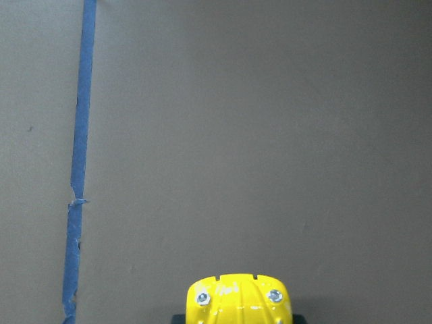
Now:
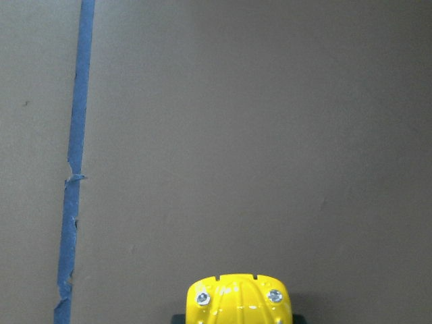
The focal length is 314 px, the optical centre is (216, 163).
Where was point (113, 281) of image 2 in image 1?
[114, 298]
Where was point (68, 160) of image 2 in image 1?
[71, 185]
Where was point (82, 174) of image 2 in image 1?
[84, 198]
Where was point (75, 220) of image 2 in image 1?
[78, 242]
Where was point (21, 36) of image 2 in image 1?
[23, 62]
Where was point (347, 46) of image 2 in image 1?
[331, 81]
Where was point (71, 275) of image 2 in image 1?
[75, 294]
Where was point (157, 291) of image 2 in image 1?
[155, 308]
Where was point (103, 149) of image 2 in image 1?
[104, 175]
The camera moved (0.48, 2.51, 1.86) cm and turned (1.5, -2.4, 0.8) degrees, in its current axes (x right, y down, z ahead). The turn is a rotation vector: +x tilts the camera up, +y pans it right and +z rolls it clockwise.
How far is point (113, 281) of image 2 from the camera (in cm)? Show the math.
Same point in image 1: (114, 298)
Lens distortion: small
With the camera's turn undone = (114, 298) rotated by (-1.5, 2.4, -0.8) degrees = (129, 307)
Disparity in y = 307 - 281 = 26 px
Pixels from centre = 307 - 163 = 144 px
Depth = (focal length * move down - pixels from centre * move ahead) / disparity = (314 * 2.51 - 144 * 1.86) / 26 = (788.14 - 267.84) / 26 = 520.3 / 26 = 20.0 cm
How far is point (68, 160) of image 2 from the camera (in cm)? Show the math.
Same point in image 1: (71, 185)
Lens distortion: small
With the camera's turn undone = (71, 185) rotated by (-1.5, 2.4, -0.8) degrees = (87, 195)
Disparity in y = 195 - 160 = 35 px
Pixels from centre = 195 - 163 = 32 px
Depth = (focal length * move down - pixels from centre * move ahead) / disparity = (314 * 2.51 - 32 * 1.86) / 35 = (788.14 - 59.52) / 35 = 728.62 / 35 = 20.8 cm
